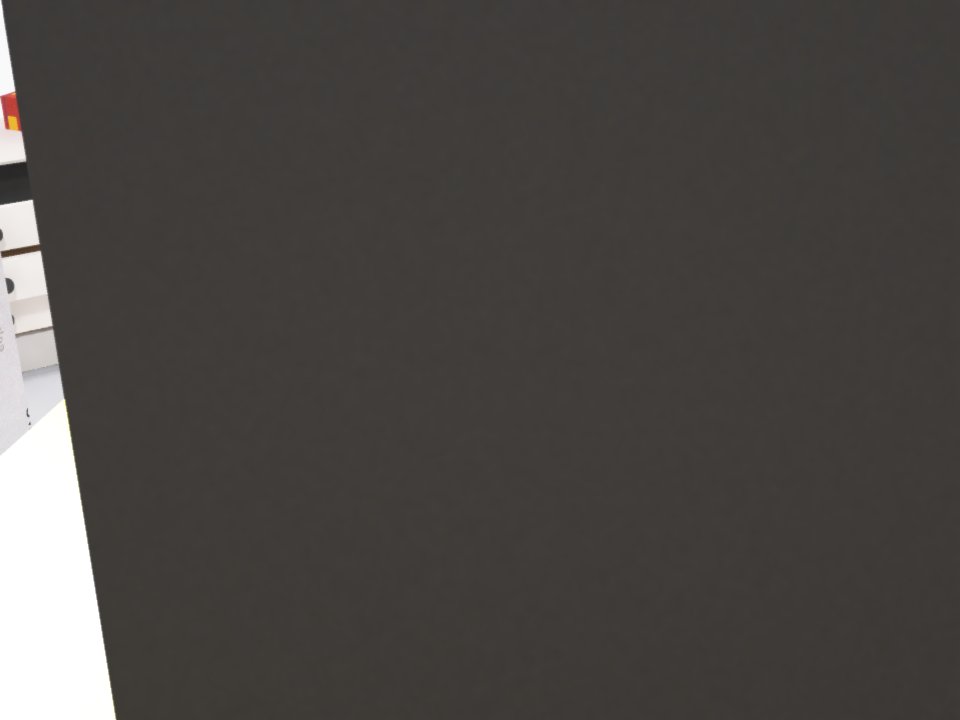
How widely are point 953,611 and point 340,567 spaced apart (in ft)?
0.354

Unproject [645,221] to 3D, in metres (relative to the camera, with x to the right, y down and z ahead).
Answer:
(0.025, -0.021, 0.177)

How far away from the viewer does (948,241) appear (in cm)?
16.9

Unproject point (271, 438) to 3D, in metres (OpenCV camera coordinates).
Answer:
(-0.037, 0.014, 0.211)

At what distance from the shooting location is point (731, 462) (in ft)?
0.631

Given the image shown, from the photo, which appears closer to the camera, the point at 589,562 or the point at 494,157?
the point at 494,157

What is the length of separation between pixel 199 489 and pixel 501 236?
0.079 m

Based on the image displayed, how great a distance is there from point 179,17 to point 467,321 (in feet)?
0.212

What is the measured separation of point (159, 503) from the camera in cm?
22.3

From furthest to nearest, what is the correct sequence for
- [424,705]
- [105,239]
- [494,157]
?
[424,705] > [105,239] > [494,157]

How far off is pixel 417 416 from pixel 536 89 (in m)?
0.061

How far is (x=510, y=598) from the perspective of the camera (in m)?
0.215

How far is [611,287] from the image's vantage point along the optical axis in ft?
0.602

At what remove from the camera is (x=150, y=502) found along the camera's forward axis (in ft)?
0.734

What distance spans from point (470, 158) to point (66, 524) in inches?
9.15

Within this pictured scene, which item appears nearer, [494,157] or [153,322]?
[494,157]

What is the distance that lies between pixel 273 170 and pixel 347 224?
0.014 meters

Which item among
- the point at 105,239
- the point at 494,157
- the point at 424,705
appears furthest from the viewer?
the point at 424,705

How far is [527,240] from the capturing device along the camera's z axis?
183 mm

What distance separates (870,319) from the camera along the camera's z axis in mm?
176

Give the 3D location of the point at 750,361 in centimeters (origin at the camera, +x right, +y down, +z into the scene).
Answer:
(4.2, 0.0, 18.4)

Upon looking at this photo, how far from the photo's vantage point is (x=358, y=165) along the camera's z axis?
0.603 feet
